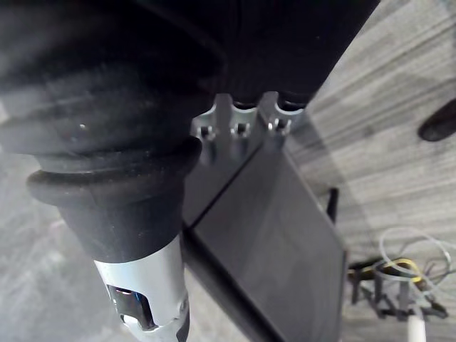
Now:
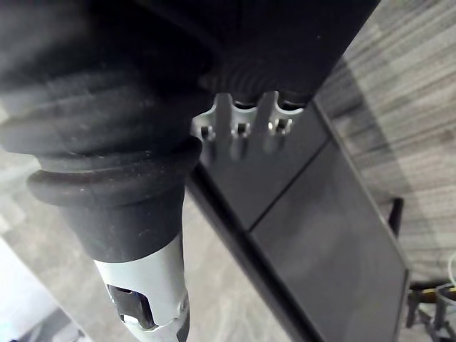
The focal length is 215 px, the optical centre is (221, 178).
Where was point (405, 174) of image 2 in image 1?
[337, 166]
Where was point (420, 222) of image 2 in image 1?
[354, 208]
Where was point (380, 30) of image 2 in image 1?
hidden
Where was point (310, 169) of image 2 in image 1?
[252, 163]
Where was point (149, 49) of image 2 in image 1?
on the gripper
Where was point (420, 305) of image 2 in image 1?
[362, 282]
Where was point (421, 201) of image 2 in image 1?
[353, 190]
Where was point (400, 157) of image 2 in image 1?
[332, 151]
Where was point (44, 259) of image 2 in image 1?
out of view
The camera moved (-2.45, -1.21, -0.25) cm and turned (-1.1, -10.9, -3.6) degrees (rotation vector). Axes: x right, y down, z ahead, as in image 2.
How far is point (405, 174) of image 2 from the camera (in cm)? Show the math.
Match in image 1: (337, 166)
Lens distortion: small
With the camera's turn undone = (337, 166) rotated by (1.1, 10.9, 3.6) degrees = (398, 170)
Shift in x = 398 - 405 = -7 px, too small to triangulate
Depth ≈ 59.6 cm
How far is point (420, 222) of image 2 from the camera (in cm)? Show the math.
Match in image 1: (354, 208)
Lens distortion: small
With the camera's turn undone = (354, 208) rotated by (1.1, 10.9, 3.6) degrees = (416, 219)
Shift in x = 416 - 420 = -4 px, too small to triangulate
Depth ≈ 63.7 cm
